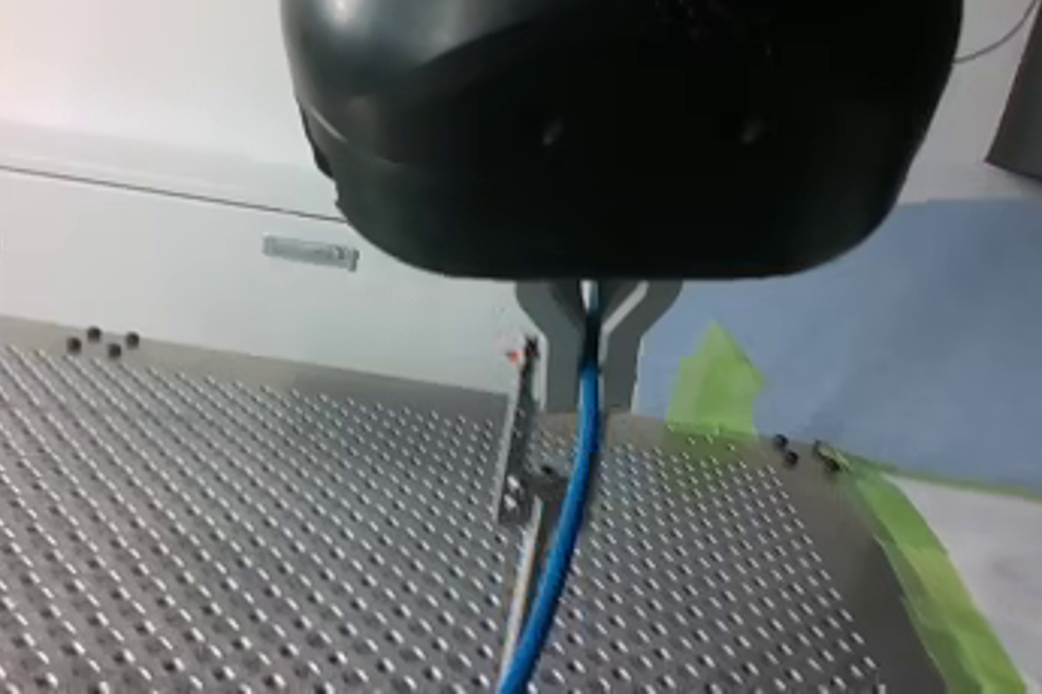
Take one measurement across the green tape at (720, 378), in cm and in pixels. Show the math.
True span ≈ 6.6 cm
Opposite edges: (680, 374), (758, 389)
Span in pixels = √((758 − 680)² + (389 − 374)²) = 79 px
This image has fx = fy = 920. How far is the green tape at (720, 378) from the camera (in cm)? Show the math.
Depth = focal length × true span / span in pixels = 920 × 6.6 / 79 = 76.9 cm
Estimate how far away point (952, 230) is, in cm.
106.9
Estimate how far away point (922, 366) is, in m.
0.92
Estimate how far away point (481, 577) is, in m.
0.46
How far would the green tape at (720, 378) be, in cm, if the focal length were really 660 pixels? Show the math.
Depth = focal length × true span / span in pixels = 660 × 6.6 / 79 = 55.1 cm
